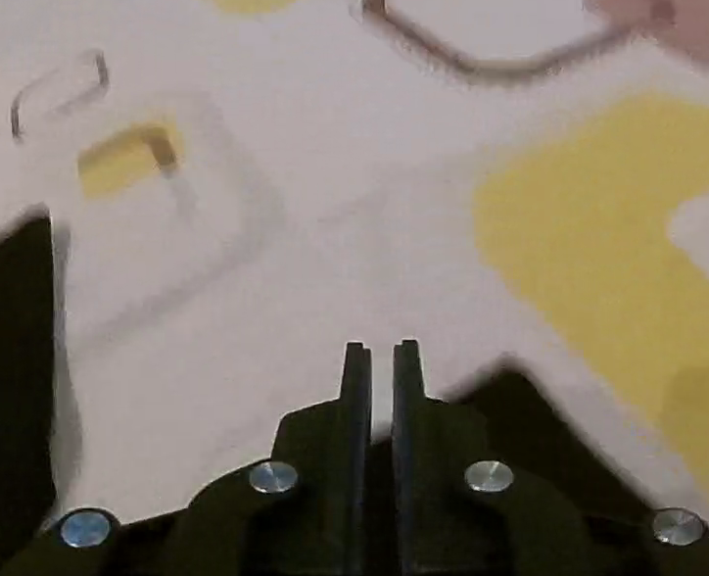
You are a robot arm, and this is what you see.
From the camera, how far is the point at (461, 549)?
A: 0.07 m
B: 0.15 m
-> A: 0.07 m
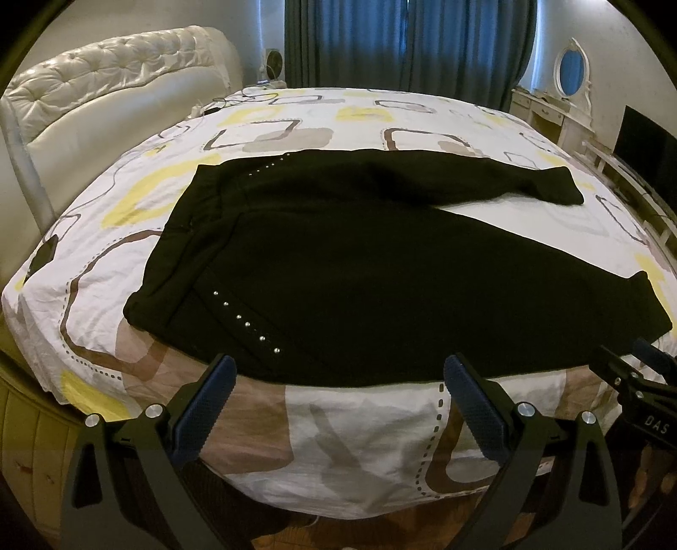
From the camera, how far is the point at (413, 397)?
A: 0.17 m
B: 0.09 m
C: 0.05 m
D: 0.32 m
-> A: 0.17 m
